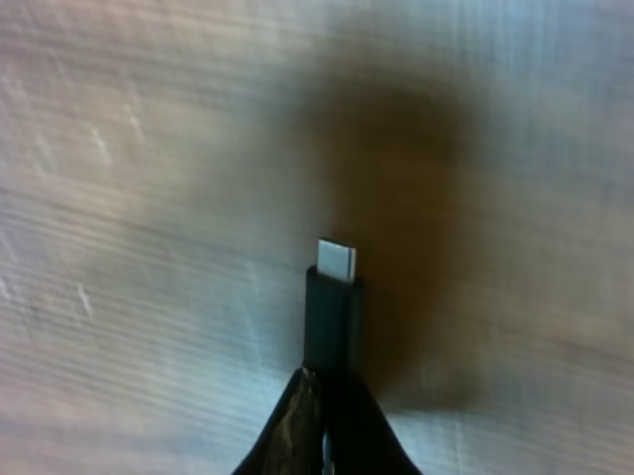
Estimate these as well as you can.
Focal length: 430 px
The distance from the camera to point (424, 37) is 7.6cm.
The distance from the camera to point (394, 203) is 8.4cm.
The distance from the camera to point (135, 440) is 11.3cm.
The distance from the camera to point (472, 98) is 7.7cm.
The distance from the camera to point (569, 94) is 7.4cm.
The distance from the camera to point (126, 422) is 11.2cm.
